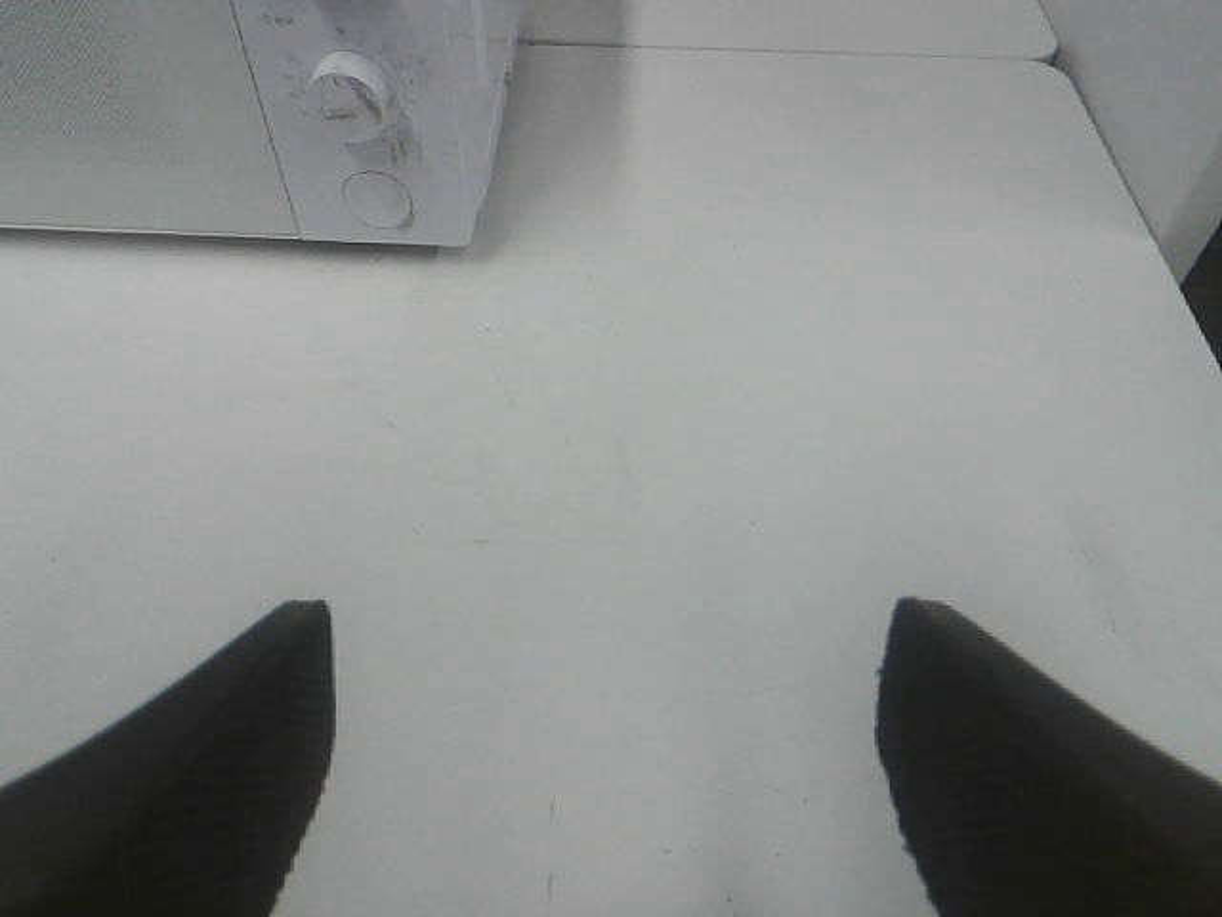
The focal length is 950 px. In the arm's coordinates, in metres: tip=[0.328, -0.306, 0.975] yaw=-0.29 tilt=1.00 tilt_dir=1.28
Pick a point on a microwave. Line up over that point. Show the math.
Microwave: at (277, 119)
Where the gripper would land: below the picture
Gap right in the picture ≈ -0.153 m
Gap up in the picture ≈ 0.348 m
Picture right, in the arm's axes = (cos(yaw), sin(yaw)) = (cos(-0.29), sin(-0.29)) = (0.958, -0.286)
Picture up, in the arm's axes = (-sin(yaw), cos(yaw)) = (0.286, 0.958)
Move = gap right × picture right + gap up × picture up = -0.153 × (0.958, -0.286) + 0.348 × (0.286, 0.958) = (-0.047, 0.377) m
Target = tip + move = (0.328, -0.306) + (-0.047, 0.377) = (0.281, 0.071) m
Distance to move = √((-0.047)² + 0.377²) = 0.380 m
Lined up before the move (within 0.02 m)? 0.380 ≥ 0.02, so no
